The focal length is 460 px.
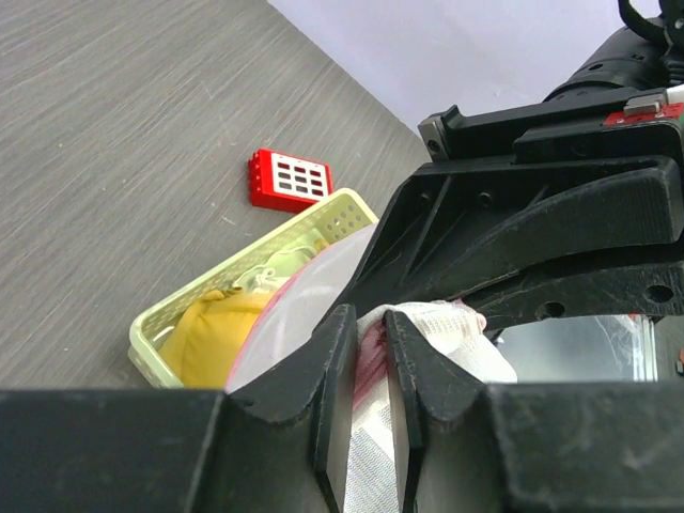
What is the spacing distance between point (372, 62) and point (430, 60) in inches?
3.91

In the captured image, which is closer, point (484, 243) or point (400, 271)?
point (484, 243)

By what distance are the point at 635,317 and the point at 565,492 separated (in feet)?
3.732

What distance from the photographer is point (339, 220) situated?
56.5cm

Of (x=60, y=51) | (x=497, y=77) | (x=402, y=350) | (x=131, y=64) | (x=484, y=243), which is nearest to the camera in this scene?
(x=402, y=350)

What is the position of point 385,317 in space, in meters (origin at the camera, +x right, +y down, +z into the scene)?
(0.013, 0.018, 0.133)

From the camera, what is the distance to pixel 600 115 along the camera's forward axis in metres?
0.135

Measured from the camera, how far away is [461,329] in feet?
0.491

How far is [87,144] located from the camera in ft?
1.613

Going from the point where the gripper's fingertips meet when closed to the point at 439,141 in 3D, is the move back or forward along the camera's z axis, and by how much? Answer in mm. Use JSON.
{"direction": "forward", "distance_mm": 31}

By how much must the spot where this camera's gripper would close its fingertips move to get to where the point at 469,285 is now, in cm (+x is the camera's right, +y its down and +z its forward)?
(3.2, -0.9, 0.0)

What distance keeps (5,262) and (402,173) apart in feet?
1.721

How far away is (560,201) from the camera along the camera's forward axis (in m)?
0.128

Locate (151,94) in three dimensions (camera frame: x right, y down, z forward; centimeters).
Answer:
(-22.1, -18.9, 55.7)

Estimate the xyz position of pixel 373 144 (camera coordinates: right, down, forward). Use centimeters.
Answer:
(5.2, -17.8, 73.6)

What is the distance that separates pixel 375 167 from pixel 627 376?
63.9 cm

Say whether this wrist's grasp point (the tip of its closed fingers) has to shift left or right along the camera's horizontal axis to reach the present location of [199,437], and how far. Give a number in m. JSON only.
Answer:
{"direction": "left", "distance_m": 0.020}

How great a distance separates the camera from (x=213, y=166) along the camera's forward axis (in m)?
0.560

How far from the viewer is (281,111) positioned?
65.6 cm

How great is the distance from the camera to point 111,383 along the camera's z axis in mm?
414

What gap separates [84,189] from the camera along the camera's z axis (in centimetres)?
47.2

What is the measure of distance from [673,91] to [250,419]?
5.78 inches

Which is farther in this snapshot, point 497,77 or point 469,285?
point 497,77

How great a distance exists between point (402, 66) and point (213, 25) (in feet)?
0.980

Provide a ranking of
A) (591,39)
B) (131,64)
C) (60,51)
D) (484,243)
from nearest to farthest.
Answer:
1. (484,243)
2. (60,51)
3. (131,64)
4. (591,39)

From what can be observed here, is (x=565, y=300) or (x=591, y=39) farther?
(x=591, y=39)

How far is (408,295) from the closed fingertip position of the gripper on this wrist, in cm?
1.5
